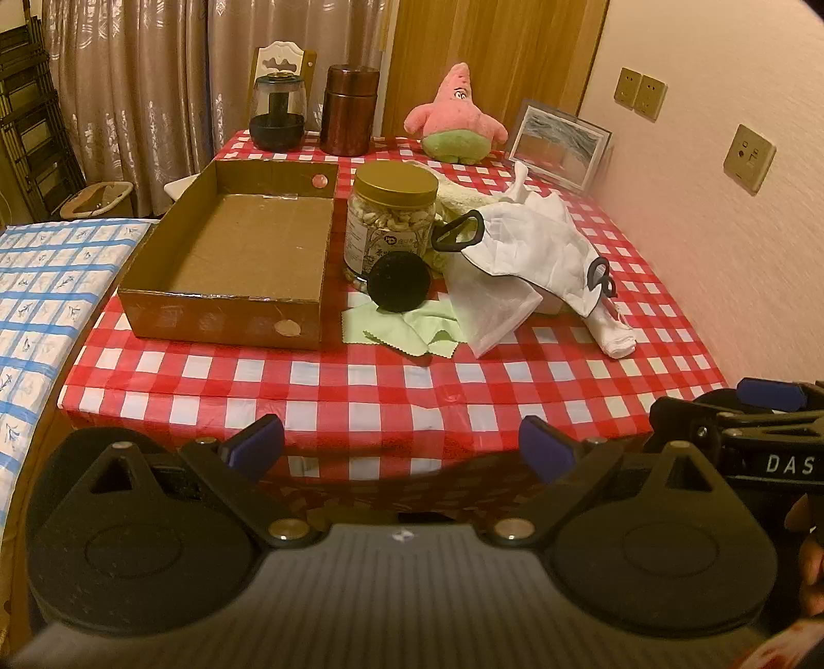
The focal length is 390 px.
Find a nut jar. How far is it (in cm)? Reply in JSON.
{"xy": [390, 214], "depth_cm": 38.9}
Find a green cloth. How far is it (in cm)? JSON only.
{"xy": [430, 328], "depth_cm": 41.4}
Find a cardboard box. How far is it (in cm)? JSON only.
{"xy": [233, 263], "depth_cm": 45.0}
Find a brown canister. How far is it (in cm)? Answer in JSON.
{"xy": [350, 96], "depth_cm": 66.6}
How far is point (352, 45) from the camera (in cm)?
131.6
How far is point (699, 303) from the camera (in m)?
0.493
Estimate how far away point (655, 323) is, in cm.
48.8
